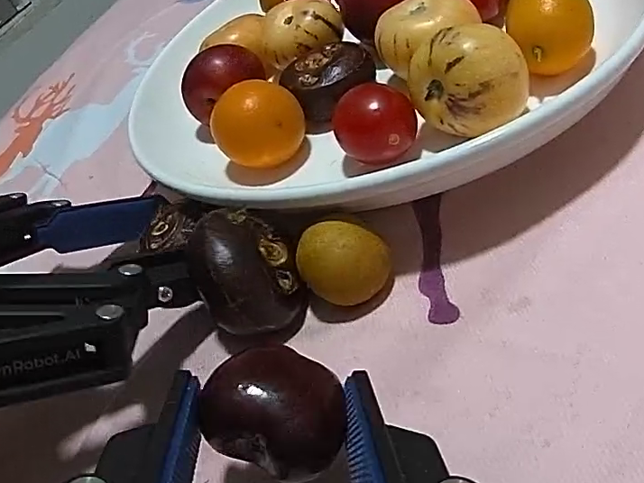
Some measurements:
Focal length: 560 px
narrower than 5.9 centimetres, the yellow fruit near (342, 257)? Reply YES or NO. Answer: YES
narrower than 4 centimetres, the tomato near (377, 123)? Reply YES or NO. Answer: YES
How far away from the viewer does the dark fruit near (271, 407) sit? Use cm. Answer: Maybe 11.1 centimetres.
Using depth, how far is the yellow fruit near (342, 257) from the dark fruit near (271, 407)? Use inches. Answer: Estimated: 2.4 inches.
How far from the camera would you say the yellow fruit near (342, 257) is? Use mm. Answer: Depth: 160 millimetres.
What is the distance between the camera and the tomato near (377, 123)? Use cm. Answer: The camera is 18.0 centimetres from the tomato near (377, 123).
